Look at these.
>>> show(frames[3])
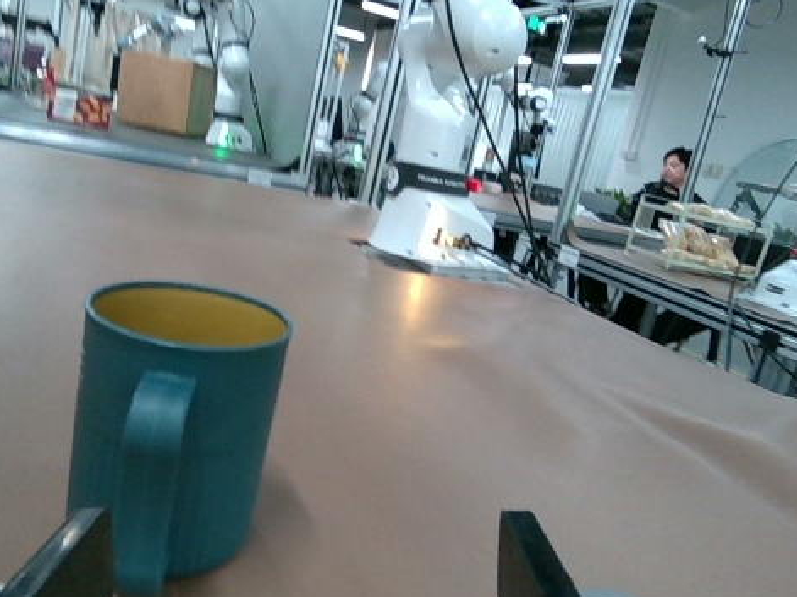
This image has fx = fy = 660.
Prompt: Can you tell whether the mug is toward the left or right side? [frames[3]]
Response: left

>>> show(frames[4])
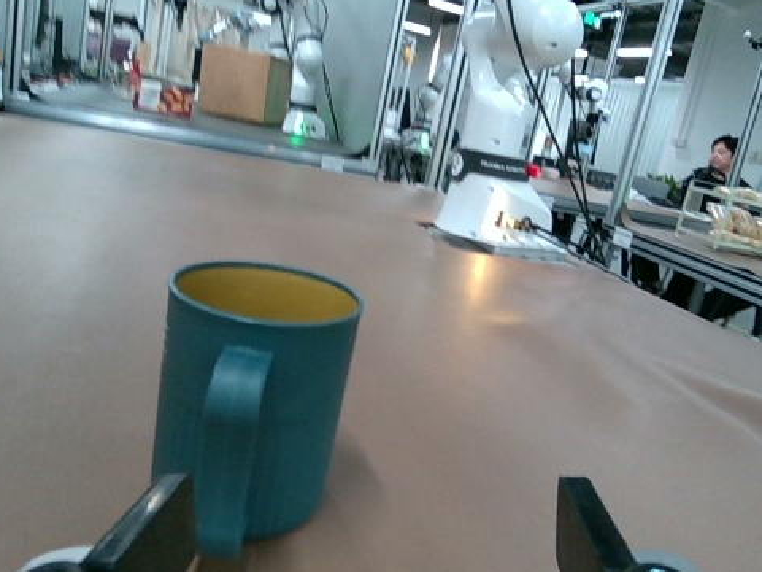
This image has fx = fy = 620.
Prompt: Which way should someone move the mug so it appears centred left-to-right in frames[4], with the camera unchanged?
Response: right

